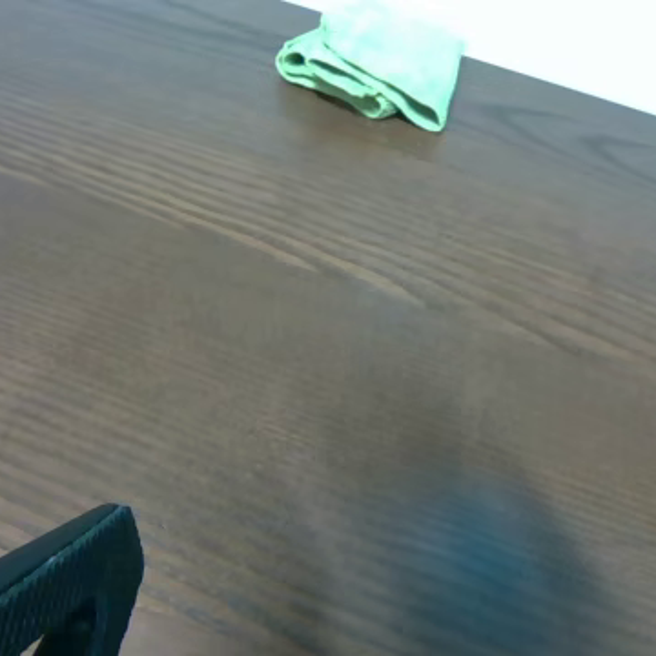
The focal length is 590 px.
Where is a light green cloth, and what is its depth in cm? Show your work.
Position in the image: (376, 57)
Edge pixels: (308, 33), (451, 92)
Size in pixels = sqrt((451 - 308)^2 + (92 - 33)^2) = 155 px
Physical size: about 11.5 cm
Distance = focal length * physical size / size in pixels = 590 * 11.5 / 155 = 43.8 cm
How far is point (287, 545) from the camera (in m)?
0.222
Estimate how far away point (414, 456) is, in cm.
25.9
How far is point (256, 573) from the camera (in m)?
0.213
